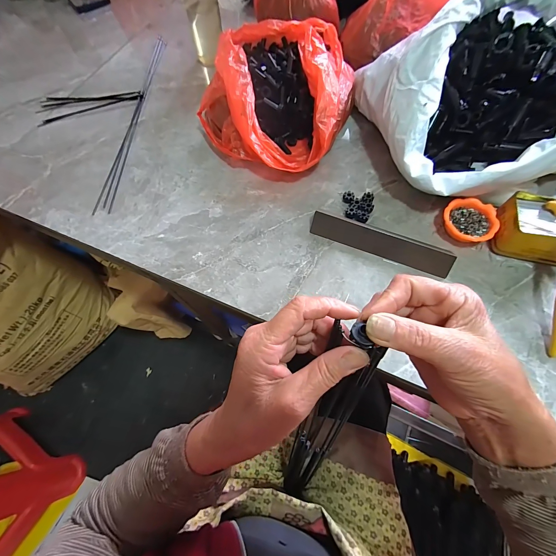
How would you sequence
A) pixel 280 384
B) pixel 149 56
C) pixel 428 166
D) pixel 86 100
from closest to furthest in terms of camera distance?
pixel 280 384, pixel 428 166, pixel 86 100, pixel 149 56

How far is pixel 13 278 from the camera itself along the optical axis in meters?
0.85

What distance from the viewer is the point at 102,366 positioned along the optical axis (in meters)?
1.17

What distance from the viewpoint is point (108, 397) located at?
116.0cm

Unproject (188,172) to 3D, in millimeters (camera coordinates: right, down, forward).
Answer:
(-169, -198, 522)

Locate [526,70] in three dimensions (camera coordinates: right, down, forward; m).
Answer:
(0.379, -0.317, 0.425)

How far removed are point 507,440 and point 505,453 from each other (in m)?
0.02

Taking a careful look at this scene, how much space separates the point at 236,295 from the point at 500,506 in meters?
0.35

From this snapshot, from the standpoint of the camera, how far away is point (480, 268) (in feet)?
1.40

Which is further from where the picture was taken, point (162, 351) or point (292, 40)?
point (162, 351)

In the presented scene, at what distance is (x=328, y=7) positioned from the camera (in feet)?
2.00

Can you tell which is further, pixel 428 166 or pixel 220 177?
pixel 220 177

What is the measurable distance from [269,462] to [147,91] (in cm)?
80.3

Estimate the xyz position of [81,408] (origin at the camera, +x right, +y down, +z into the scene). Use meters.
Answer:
(-0.802, 0.531, 1.136)

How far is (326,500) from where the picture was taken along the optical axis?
17.58 inches

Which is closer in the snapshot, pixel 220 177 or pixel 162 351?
pixel 220 177

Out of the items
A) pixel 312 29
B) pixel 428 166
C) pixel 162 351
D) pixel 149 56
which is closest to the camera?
pixel 428 166

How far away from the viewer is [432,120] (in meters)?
0.47

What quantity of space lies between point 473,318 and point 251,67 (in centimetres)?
55.5

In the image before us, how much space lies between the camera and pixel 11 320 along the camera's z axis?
34.23 inches

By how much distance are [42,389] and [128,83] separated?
121.2 cm

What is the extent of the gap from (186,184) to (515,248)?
0.55 metres

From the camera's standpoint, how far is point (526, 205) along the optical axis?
42.9 cm
